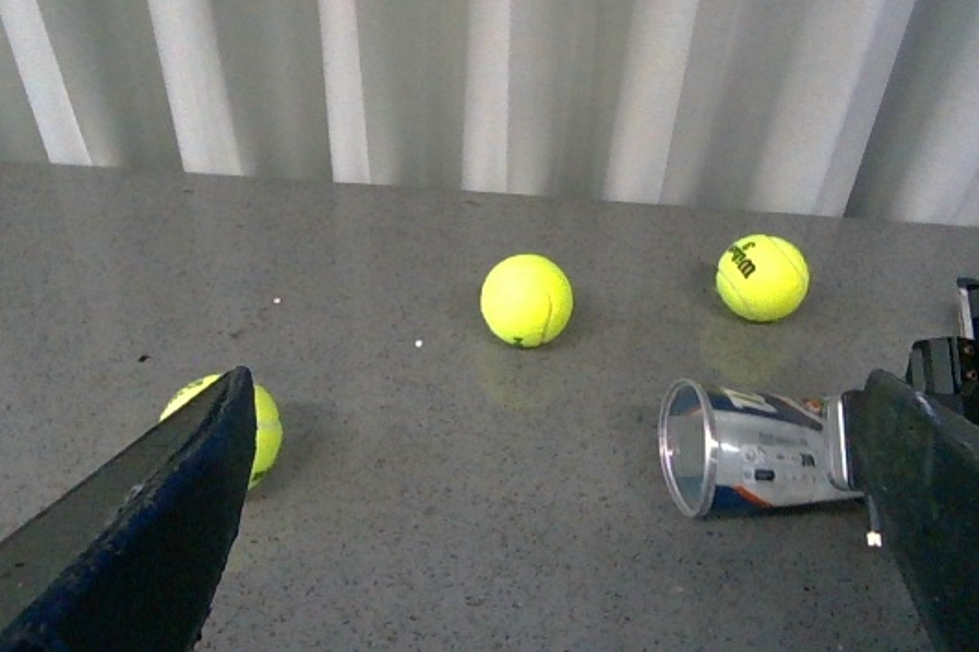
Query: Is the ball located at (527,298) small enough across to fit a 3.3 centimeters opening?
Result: no
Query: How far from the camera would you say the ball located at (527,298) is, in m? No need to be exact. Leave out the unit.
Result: 0.52
